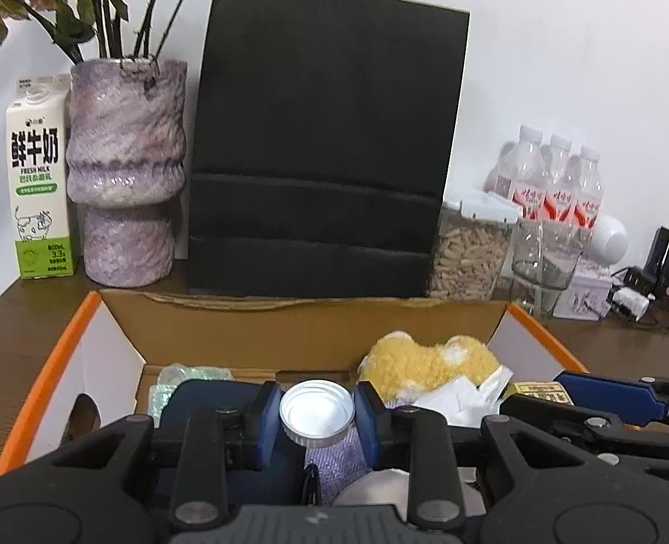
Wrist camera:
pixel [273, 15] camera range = 33 centimetres
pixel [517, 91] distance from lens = 49 centimetres
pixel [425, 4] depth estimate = 33 centimetres
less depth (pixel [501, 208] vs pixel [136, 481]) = Pixel [136, 481]
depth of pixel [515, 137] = 52 centimetres
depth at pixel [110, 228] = 38 centimetres
